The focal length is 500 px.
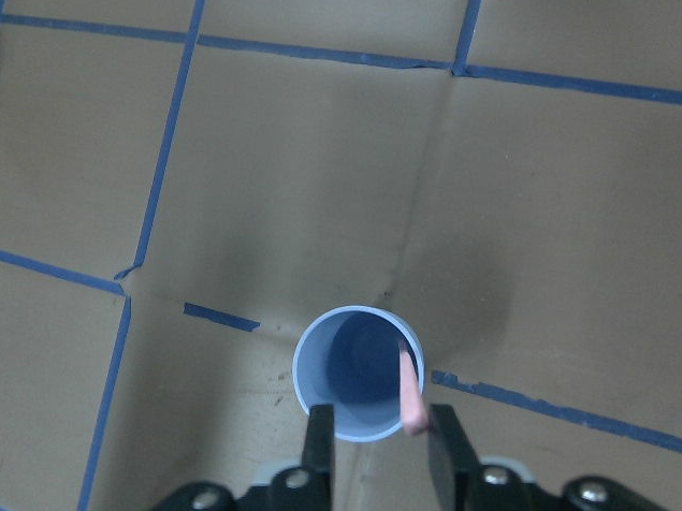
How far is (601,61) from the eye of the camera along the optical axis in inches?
14.46

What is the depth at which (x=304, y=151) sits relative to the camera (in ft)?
1.394

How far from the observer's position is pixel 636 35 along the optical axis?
362mm

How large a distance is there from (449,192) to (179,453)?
1.056ft

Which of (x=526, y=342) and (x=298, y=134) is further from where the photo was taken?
(x=298, y=134)

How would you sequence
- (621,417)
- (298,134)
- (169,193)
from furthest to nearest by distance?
(169,193) > (298,134) > (621,417)

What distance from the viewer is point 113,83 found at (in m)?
0.481

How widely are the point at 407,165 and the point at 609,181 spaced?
0.492ft

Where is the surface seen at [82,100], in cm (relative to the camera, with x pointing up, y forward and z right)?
(15.3, 48.9, -25.4)

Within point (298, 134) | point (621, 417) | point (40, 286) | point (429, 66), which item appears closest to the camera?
point (621, 417)

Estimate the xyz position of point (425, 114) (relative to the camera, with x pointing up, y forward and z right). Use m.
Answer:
(0.114, 0.399, 0.068)

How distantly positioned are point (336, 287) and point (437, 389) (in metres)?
0.113

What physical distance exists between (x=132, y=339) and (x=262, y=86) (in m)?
0.258

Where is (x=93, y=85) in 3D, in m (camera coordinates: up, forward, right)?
(0.167, 0.487, -0.242)

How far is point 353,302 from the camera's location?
405 mm

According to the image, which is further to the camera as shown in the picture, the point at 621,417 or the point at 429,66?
the point at 429,66

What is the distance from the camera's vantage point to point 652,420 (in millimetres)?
345

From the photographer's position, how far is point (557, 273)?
366 mm

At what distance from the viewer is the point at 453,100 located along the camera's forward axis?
0.394 m

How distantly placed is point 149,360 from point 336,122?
269mm

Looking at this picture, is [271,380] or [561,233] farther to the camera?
[271,380]

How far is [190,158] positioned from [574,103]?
324 mm

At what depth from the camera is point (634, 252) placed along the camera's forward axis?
354 mm
